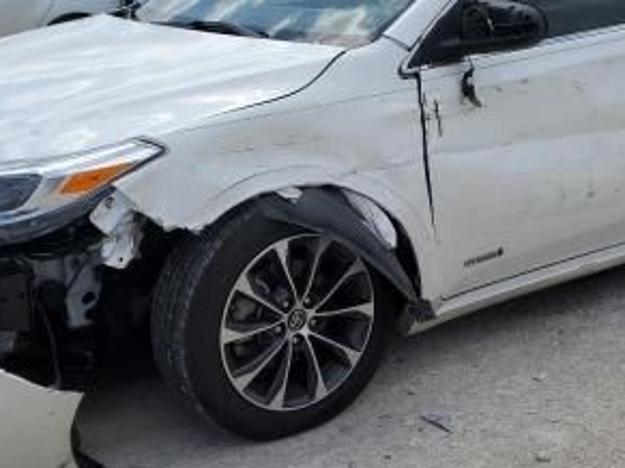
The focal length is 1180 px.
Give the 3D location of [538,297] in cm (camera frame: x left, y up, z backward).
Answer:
(-91, -25, -473)

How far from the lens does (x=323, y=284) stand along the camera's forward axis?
11.6ft

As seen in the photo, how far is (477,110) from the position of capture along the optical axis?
12.5 feet

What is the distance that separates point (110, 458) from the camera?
3.61 metres

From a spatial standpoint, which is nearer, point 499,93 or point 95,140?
point 95,140

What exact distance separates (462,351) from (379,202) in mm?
905

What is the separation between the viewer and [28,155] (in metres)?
3.20

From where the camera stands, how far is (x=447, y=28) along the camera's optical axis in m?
3.74

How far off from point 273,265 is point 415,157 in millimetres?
601

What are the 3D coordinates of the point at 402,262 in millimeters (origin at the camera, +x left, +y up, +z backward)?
(-289, -92, -3756)

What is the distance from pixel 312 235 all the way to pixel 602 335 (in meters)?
1.45

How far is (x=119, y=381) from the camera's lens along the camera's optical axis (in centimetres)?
406

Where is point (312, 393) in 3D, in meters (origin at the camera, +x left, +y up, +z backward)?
(0.00, -0.49, -3.62)

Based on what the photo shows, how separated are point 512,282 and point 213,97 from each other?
1286 mm

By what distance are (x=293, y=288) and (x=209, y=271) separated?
31 centimetres

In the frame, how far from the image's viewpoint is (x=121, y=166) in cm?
316

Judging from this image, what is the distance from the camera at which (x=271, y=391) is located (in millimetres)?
3529

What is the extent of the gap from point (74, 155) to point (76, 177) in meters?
0.08

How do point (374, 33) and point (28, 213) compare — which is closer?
point (28, 213)

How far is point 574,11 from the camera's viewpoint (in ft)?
13.5
